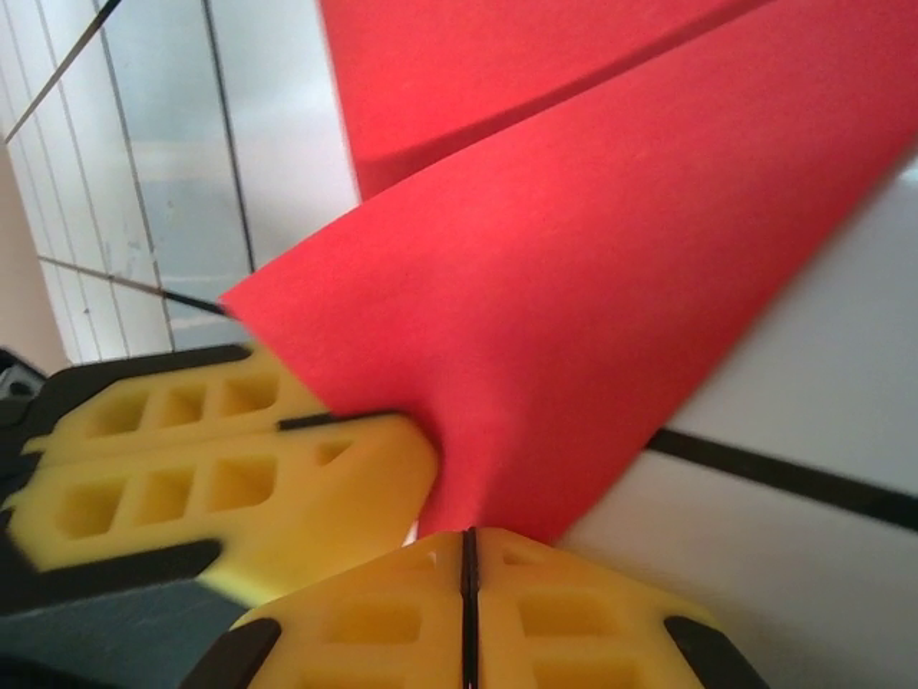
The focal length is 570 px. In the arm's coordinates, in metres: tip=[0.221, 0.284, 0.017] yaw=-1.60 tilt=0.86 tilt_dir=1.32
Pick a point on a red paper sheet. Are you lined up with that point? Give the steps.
Red paper sheet: at (537, 294)
Spot straight below the gripper: (509, 537)
Offset right in the picture ≈ 0.011 m
Offset up in the picture ≈ 0.045 m
Picture right, in the arm's axes = (cos(yaw), sin(yaw)) = (cos(-1.60), sin(-1.60)) = (-0.029, -1.000)
Picture up, in the arm's axes = (-sin(yaw), cos(yaw)) = (1.000, -0.029)
Move = offset right · picture right + offset up · picture up = 0.011 · (-0.029, -1.000) + 0.045 · (1.000, -0.029) = (0.045, -0.012) m
Target = tip + move = (0.221, 0.284) + (0.045, -0.012) = (0.266, 0.272) m
Distance to move = √(0.045² + (-0.012)²) = 0.047 m
Lined up (within 0.02 m)? 0.047 ≥ 0.02, so no
